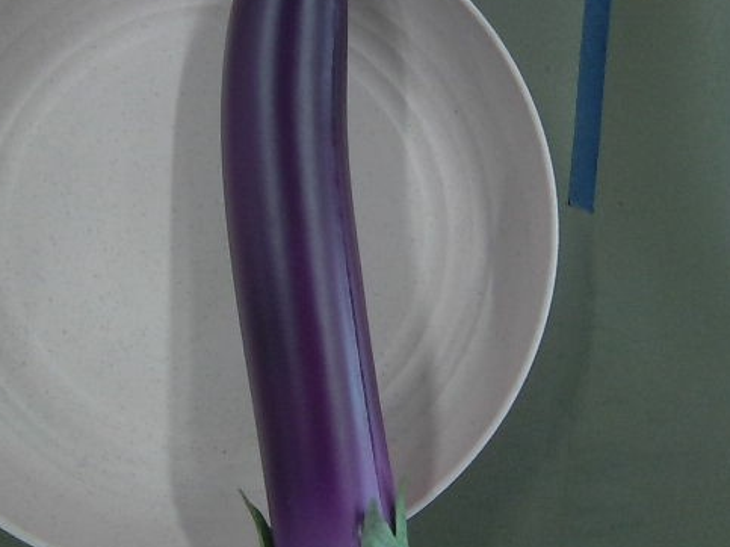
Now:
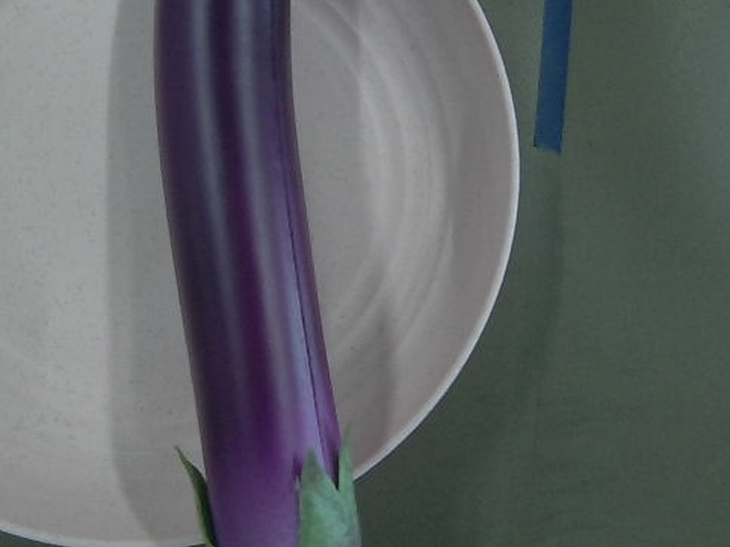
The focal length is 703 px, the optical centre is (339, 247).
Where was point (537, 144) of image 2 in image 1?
[571, 203]
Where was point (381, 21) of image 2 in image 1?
[428, 87]
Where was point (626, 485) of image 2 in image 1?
[651, 529]
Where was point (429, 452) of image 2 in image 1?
[467, 494]
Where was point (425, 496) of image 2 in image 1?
[462, 536]
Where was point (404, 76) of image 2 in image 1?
[448, 138]
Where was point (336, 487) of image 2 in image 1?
[393, 533]
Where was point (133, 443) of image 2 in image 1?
[191, 481]
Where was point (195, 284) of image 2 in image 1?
[264, 341]
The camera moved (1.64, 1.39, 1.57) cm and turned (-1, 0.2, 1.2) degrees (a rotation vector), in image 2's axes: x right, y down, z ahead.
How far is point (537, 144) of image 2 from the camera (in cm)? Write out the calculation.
Same point in image 1: (571, 203)
Lens distortion: small
Corrected for the turn = (571, 203) rotated by (1, -0.2, -1.2) degrees = (567, 186)
Disparity in y = 186 − 144 = 42 px
Pixels from centre = 186 − 247 = -61 px
Depth = (focal length × move down − pixels from centre × move ahead) / disparity = (703 × 1.39 − (-61) × 1.57) / 42 = (977.17 − (-95.77)) / 42 = 1072.94 / 42 = 25.5 cm
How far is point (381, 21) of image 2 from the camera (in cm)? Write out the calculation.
Same point in image 1: (428, 87)
Lens distortion: small
Corrected for the turn = (428, 87) rotated by (1, -0.2, -1.2) degrees = (422, 72)
Disparity in y = 72 − 21 = 51 px
Pixels from centre = 72 − 247 = -175 px
Depth = (focal length × move down − pixels from centre × move ahead) / disparity = (703 × 1.39 − (-175) × 1.57) / 51 = (977.17 − (-274.75)) / 51 = 1251.92 / 51 = 24.5 cm
